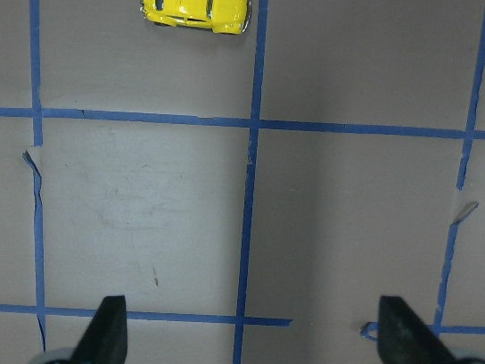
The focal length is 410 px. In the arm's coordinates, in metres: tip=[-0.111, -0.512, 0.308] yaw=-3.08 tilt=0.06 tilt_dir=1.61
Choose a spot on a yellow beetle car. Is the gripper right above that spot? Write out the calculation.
Yellow beetle car: pixel (174, 2)
Going straight down, the gripper lands at: (228, 163)
Offset right in the picture ≈ -0.055 m
Offset up in the picture ≈ 0.168 m
Picture right, in the arm's axes = (cos(yaw), sin(yaw)) = (cos(-3.08), sin(-3.08)) = (-0.998, -0.062)
Picture up, in the arm's axes = (-sin(yaw), cos(yaw)) = (0.062, -0.998)
Move = offset right · picture right + offset up · picture up = -0.055 · (-0.998, -0.062) + 0.168 · (0.062, -0.998) = (0.065, -0.164) m
New position = tip + move = (-0.111, -0.512) + (0.065, -0.164) = (-0.046, -0.676) m
Length of the move = √(0.065² + (-0.164)²) = 0.176 m
Lined up (within 0.02 m)? 0.176 ≥ 0.02, so no
